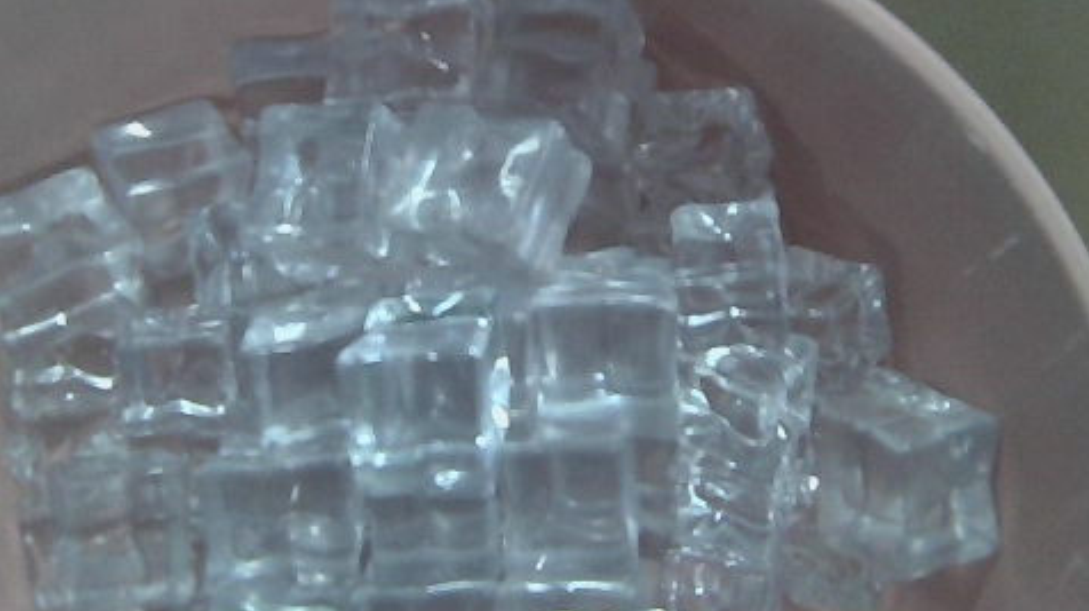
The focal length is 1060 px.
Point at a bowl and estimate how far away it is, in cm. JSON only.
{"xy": [92, 12], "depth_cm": 14.9}
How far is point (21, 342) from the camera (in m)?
0.178
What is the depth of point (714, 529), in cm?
18.1
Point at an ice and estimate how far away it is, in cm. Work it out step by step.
Pixel: (46, 252)
Edges: (24, 187), (102, 407)
Apparent size = sqrt((102 - 24)^2 + (407 - 187)^2) = 233 px
Real size: about 4.1 cm
Depth = focal length * real size / apparent size = 1060 * 4.1 / 233 = 18.7 cm
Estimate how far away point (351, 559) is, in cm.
17.6
